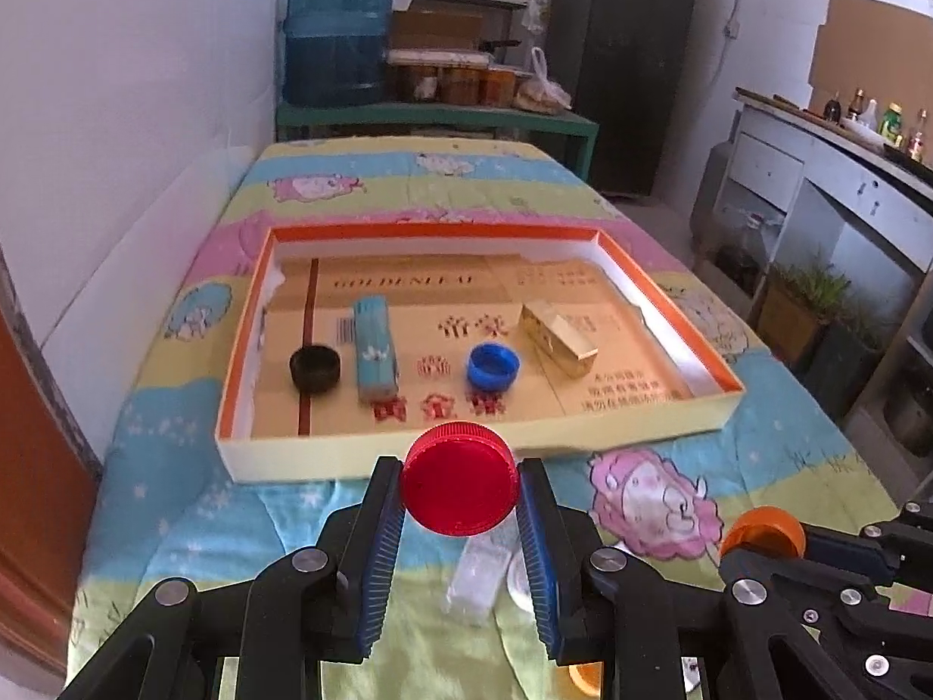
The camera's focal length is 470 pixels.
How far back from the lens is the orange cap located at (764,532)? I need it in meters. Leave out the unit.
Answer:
0.117
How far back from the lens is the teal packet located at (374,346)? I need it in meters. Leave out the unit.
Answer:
0.275
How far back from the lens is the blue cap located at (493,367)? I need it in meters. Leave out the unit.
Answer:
0.289
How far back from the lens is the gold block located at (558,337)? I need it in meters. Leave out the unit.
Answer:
0.297
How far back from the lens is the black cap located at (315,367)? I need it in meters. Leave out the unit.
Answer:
0.258
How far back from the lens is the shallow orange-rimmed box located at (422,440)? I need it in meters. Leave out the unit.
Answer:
0.115
